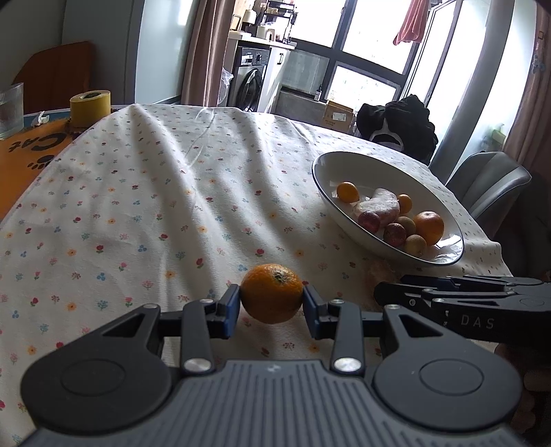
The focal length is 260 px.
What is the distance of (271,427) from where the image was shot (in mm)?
40

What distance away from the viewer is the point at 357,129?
3.919ft

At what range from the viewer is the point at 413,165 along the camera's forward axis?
0.523 m

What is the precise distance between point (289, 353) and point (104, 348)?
0.121 meters

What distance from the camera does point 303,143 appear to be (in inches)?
16.42

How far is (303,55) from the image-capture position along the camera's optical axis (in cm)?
234.9

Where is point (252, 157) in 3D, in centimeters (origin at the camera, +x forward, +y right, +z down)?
(32.9, -2.6, -9.5)

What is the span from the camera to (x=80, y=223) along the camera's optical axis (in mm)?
182

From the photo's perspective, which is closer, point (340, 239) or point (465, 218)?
point (340, 239)

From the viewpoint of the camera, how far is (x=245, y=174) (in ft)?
0.994

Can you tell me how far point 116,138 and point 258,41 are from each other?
1637 mm

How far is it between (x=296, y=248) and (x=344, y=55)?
2811mm

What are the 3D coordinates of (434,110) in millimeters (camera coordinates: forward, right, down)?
(1441, 1179, -865)

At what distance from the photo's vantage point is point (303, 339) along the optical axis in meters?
0.163

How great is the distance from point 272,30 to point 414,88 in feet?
4.728

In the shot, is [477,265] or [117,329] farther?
[477,265]

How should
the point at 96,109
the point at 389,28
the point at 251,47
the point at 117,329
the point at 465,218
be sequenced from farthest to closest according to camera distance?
the point at 389,28
the point at 251,47
the point at 465,218
the point at 96,109
the point at 117,329

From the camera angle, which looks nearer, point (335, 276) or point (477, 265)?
point (335, 276)

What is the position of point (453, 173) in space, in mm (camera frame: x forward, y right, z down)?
(1116, 982, -304)

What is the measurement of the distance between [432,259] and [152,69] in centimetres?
104.8

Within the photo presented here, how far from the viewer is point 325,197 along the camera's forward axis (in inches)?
9.07

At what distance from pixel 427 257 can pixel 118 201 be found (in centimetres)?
33.1

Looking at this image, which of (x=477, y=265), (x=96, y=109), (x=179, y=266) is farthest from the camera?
(x=96, y=109)
